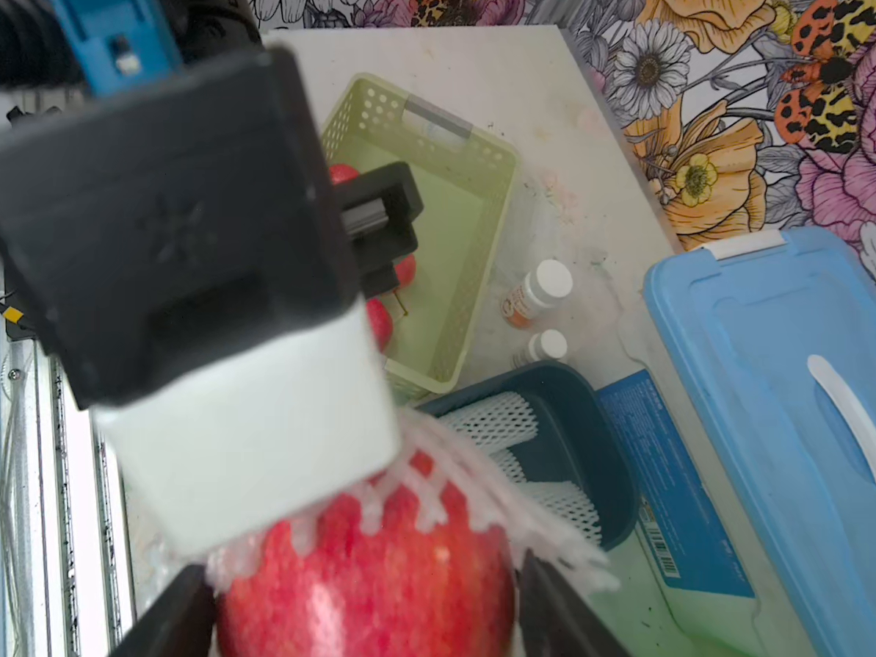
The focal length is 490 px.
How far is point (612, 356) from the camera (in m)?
0.49
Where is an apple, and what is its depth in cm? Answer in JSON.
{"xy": [369, 628], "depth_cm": 7.7}
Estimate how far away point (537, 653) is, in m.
0.08
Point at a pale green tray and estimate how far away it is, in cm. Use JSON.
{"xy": [384, 126], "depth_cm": 59.1}
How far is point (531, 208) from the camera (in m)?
0.64
